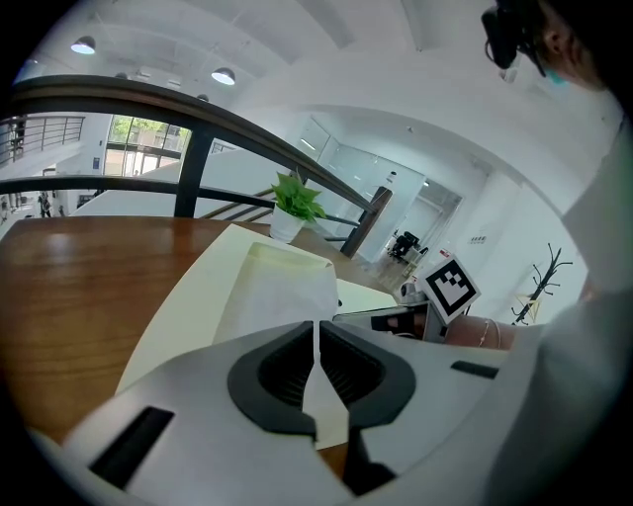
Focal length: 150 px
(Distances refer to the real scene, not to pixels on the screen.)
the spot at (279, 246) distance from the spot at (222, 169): 2.0 m.
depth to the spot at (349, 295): 0.4 m.
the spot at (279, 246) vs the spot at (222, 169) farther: The spot at (222, 169).
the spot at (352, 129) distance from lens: 3.1 m.
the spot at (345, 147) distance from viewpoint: 3.5 m.
